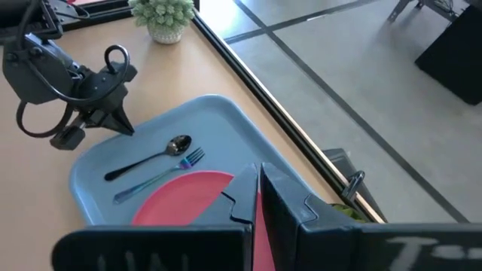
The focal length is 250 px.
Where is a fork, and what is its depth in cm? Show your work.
Location: (191, 159)
Edge pixels: (114, 202), (203, 152)
Apparent span = √((203 − 114)² + (202 − 152)²) = 102 px
Real span ≈ 18.6 cm
Distance = focal length × real span ÷ apparent span = 250 × 18.6 ÷ 102 = 45.6 cm
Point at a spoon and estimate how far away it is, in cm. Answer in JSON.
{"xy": [179, 143], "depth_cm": 51.2}
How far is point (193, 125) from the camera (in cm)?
55.4
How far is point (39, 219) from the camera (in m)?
0.41
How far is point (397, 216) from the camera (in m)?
1.55
